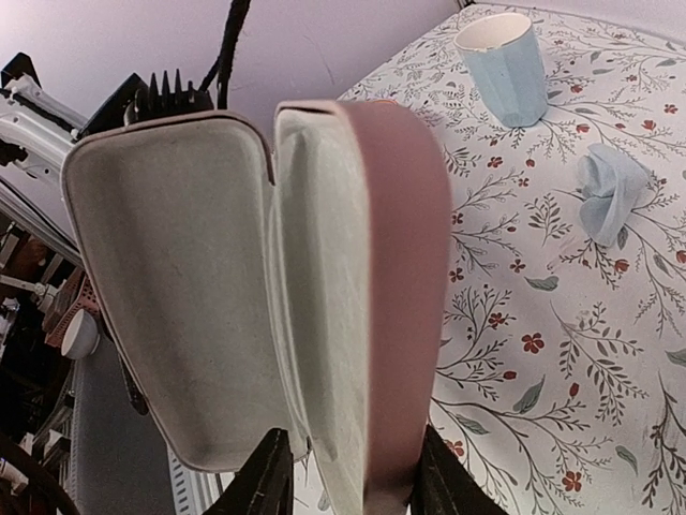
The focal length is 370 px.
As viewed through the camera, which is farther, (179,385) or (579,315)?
(579,315)

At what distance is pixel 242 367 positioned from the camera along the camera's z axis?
145 millimetres

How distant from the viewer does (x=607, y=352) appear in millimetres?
201

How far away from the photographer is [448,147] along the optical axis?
40.4cm

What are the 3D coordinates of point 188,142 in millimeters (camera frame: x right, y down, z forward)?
(-51, -37, 109)

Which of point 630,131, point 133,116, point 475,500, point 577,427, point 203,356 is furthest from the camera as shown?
point 630,131

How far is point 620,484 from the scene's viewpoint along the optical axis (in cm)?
14.9

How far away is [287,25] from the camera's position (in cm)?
59.6

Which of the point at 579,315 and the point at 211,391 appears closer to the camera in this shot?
the point at 211,391

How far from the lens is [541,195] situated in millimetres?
298

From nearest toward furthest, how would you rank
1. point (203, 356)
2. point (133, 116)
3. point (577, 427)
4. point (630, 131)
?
point (133, 116) → point (203, 356) → point (577, 427) → point (630, 131)

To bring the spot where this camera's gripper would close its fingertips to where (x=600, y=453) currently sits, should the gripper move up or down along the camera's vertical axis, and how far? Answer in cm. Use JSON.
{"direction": "down", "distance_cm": 7.3}

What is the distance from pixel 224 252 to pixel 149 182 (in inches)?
1.45

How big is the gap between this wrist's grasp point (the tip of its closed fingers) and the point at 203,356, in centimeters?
7.7

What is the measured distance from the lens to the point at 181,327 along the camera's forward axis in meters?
0.134

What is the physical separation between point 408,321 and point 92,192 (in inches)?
4.42

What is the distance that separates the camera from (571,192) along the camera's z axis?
0.921 ft

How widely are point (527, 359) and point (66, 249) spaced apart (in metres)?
0.847

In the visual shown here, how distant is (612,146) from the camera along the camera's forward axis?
0.906 ft

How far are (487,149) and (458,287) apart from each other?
168 millimetres

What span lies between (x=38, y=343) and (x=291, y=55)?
3.596 meters

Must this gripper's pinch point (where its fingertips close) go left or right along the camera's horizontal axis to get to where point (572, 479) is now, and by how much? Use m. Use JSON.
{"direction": "right", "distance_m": 0.143}

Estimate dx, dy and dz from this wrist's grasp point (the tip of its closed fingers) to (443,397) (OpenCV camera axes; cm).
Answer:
(7.3, 5.5, 16.1)

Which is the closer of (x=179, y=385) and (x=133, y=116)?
(x=133, y=116)

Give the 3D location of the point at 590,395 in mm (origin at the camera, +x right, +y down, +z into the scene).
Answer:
(164, 93, 193)

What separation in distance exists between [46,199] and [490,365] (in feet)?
2.703

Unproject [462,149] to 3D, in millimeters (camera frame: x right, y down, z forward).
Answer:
(134, -120, 389)
